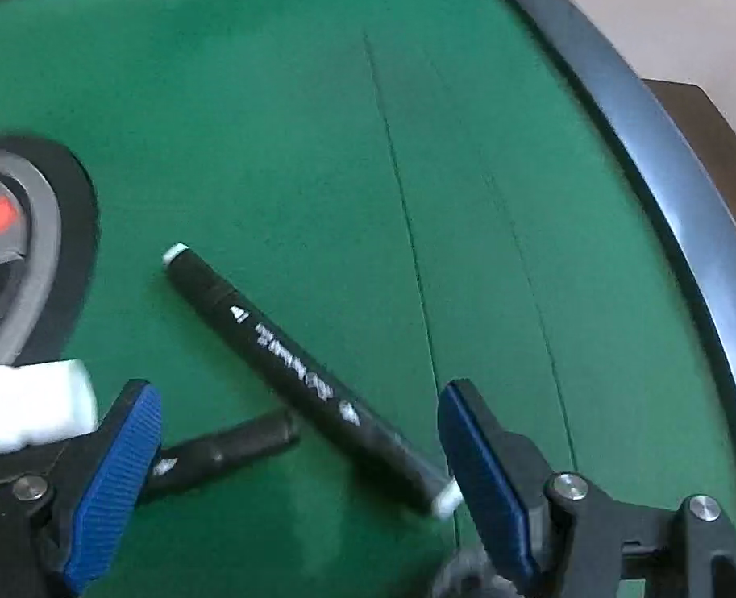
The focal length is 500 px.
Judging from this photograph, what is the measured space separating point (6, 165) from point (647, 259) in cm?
35.5

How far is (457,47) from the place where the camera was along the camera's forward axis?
29.9cm

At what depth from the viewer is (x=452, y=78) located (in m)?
0.28

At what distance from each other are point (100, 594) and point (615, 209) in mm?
280

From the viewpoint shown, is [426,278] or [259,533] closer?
[259,533]

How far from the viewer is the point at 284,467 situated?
0.529 feet

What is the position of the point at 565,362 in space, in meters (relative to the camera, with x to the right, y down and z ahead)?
(0.079, 0.026, 0.186)

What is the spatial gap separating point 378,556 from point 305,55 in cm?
27.9

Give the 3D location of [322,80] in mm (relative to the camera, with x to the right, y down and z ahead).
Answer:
(-24, -128, 271)

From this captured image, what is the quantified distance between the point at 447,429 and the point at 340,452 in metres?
0.07

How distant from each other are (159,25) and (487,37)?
245mm

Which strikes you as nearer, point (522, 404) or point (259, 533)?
point (259, 533)

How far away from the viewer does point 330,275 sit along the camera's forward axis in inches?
7.97

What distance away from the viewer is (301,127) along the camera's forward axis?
249 mm

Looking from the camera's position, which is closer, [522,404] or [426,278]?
[522,404]

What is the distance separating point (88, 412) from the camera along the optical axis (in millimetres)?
144

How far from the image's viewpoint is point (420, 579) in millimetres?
144

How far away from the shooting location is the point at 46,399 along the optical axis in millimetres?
136

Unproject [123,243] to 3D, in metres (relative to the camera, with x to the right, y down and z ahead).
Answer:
(-0.111, -0.024, 0.205)

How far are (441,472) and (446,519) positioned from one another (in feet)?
0.06

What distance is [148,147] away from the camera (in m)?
0.24

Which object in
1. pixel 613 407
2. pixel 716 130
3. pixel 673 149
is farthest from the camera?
pixel 716 130

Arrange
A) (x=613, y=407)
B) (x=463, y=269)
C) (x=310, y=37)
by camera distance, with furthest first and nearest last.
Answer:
(x=310, y=37)
(x=463, y=269)
(x=613, y=407)
